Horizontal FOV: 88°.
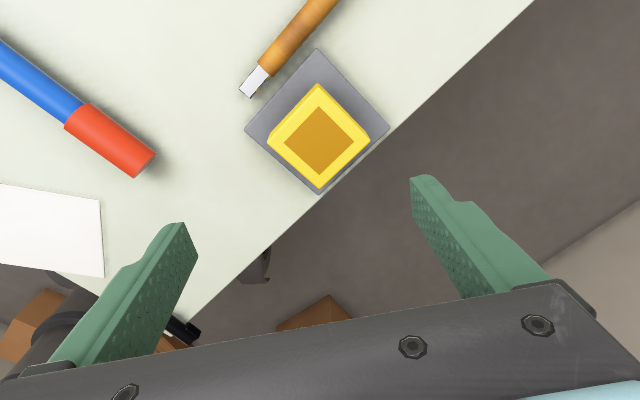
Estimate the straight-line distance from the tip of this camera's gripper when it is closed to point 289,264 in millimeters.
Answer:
1153

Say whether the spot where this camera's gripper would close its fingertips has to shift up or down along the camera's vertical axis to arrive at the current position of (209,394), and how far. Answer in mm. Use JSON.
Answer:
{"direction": "down", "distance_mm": 24}

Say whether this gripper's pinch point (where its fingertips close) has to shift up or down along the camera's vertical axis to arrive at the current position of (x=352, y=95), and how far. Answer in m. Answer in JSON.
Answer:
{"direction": "up", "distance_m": 0.090}

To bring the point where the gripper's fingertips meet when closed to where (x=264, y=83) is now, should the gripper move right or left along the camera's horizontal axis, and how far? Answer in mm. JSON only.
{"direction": "left", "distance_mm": 35}

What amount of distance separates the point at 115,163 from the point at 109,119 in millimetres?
34

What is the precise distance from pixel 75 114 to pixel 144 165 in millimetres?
57

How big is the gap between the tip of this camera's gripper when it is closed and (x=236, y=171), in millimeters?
161

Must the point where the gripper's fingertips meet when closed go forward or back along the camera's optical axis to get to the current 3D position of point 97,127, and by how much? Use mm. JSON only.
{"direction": "forward", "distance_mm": 99}

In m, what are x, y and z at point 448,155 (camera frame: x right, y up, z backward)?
(0.423, 0.146, -1.103)

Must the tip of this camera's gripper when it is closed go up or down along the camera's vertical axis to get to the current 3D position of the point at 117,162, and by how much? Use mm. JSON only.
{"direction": "up", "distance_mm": 38}

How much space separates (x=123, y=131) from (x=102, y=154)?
0.024 m

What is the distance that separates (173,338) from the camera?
1357 mm

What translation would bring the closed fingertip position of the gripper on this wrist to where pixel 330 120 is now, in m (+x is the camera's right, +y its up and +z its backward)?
(0.017, 0.064, -0.081)

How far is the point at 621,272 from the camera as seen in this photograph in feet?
3.599

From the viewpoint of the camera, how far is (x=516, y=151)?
1105 millimetres

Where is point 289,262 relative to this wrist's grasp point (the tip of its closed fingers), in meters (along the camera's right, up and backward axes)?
(-0.106, -0.229, -1.119)

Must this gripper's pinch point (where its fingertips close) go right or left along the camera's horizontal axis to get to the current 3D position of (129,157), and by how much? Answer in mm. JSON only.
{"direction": "left", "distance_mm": 139}

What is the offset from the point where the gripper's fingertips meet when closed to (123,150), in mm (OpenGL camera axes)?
(-142, 47, -106)

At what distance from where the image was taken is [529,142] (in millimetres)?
1092

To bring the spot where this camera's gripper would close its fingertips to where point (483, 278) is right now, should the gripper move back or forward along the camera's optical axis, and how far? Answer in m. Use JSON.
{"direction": "back", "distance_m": 0.066}
